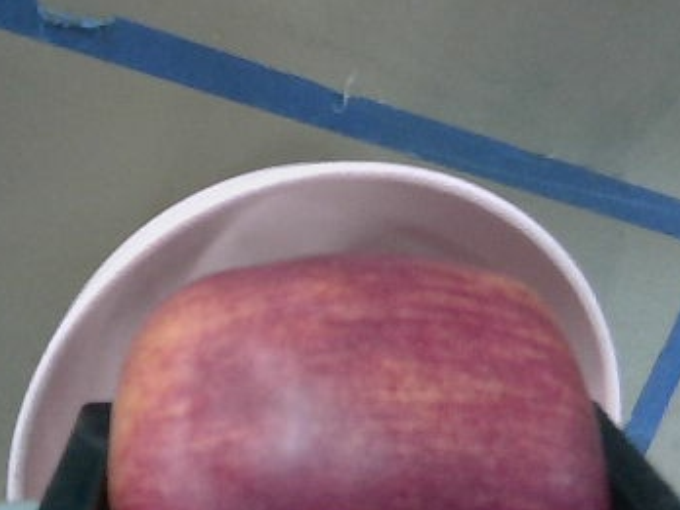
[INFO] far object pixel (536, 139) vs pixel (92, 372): Pixel (536, 139).
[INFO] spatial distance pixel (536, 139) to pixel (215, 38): 8.4 centimetres.
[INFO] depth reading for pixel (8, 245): 19.8 centimetres.
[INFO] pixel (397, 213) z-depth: 18.3 centimetres.
